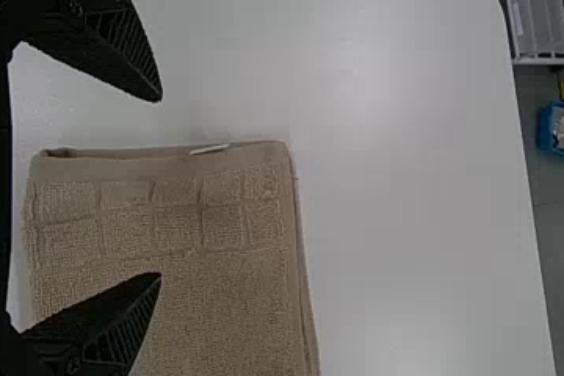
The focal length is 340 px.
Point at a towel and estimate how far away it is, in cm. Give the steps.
Pixel: (174, 213)
Opposite edges: (30, 268), (302, 258)
Apparent size = sqrt((302 - 30)^2 + (268 - 258)^2) = 272 px
True size ≈ 17.3 cm
Depth = focal length * true size / apparent size = 340 * 17.3 / 272 = 21.6 cm
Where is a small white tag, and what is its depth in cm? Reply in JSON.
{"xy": [216, 148], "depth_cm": 24.0}
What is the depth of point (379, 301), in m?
0.28
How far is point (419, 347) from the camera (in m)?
0.29
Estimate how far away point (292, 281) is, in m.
0.25
